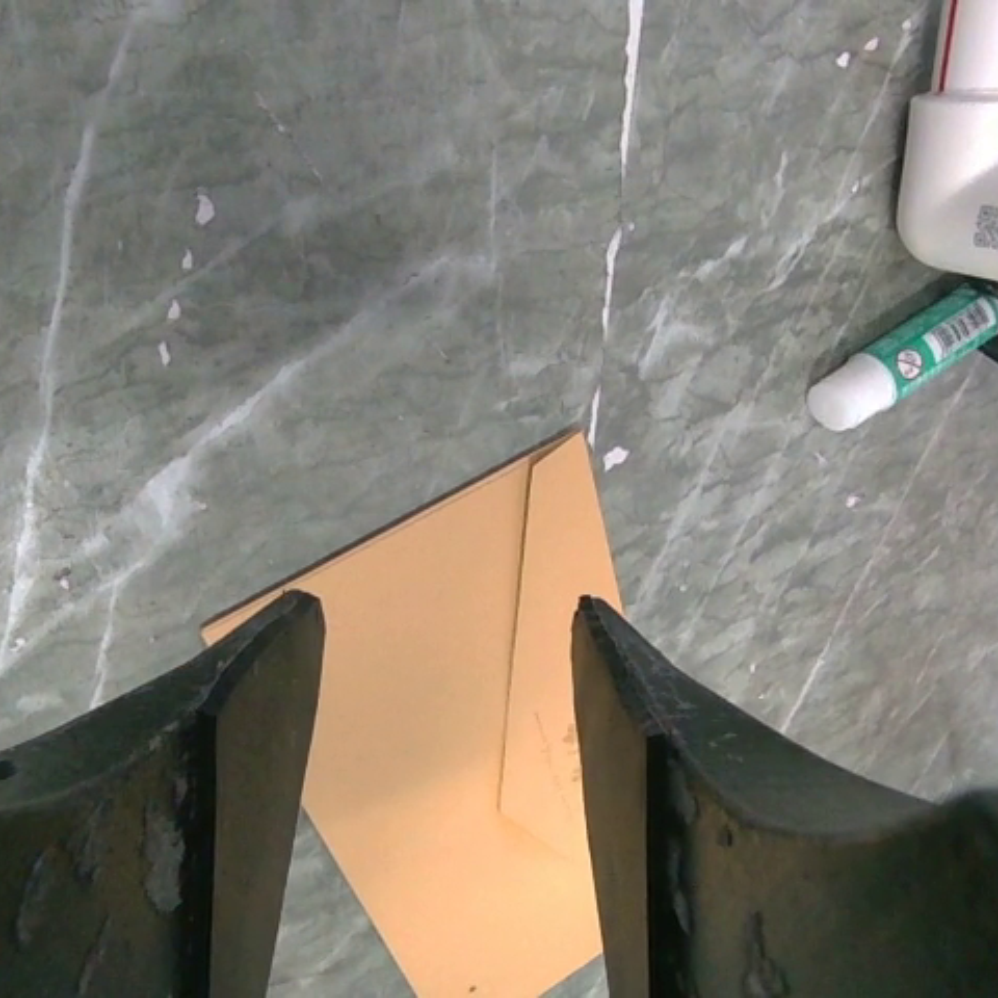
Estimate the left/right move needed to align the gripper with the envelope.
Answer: From here, 0.2 inches to the left.
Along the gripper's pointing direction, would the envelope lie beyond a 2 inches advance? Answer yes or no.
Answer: No
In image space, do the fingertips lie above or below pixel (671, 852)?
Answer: In the image, the fingertips are above pixel (671, 852).
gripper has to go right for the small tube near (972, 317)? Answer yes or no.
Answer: Yes
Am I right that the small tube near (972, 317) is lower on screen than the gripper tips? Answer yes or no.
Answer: No.
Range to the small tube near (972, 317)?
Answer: Looks like 11.1 inches.
